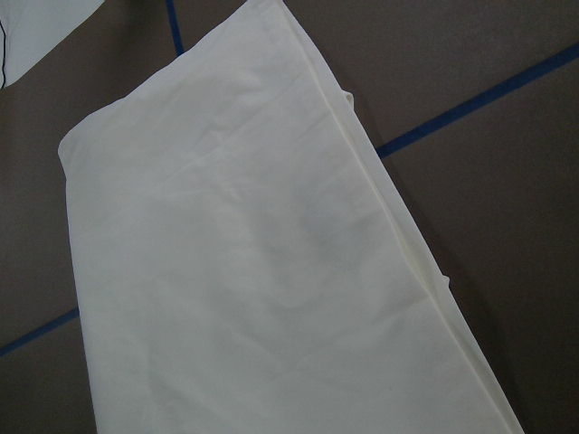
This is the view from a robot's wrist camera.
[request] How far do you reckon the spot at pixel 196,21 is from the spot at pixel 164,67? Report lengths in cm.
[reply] about 6.5cm
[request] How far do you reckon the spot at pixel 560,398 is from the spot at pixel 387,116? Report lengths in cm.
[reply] about 21.4cm
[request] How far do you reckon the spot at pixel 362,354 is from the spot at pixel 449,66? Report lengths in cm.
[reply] about 21.7cm
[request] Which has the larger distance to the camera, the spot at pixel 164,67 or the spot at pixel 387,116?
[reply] the spot at pixel 164,67
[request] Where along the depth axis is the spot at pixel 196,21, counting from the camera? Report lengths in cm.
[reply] about 46.8cm
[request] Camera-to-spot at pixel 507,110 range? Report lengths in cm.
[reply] about 28.1cm
